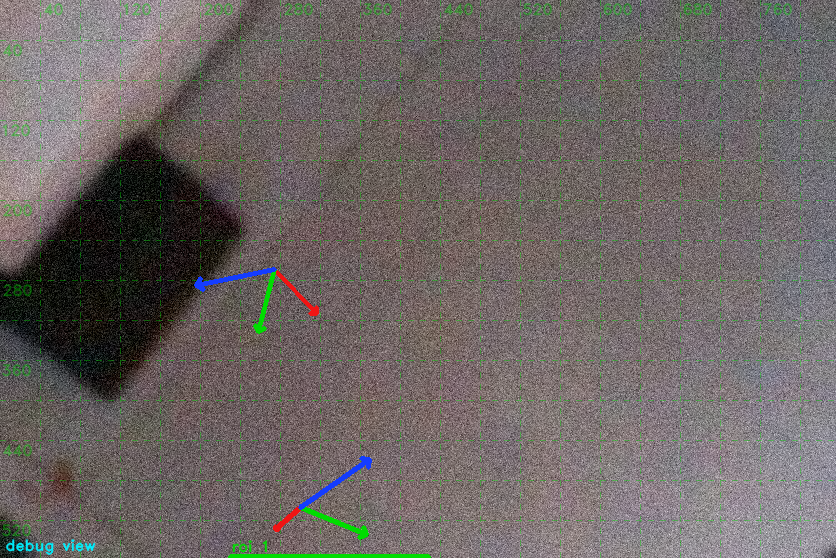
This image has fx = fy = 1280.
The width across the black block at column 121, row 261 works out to 71mm.
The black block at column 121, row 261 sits 636mm from the camera.
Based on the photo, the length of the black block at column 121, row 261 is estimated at 111mm.
